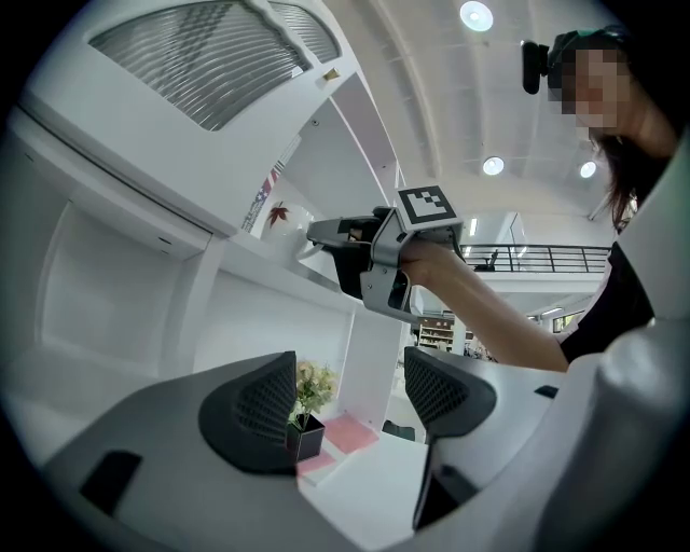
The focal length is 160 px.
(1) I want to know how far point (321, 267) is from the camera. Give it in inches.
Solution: 23.1
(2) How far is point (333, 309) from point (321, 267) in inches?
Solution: 7.4
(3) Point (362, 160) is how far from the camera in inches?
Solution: 13.5
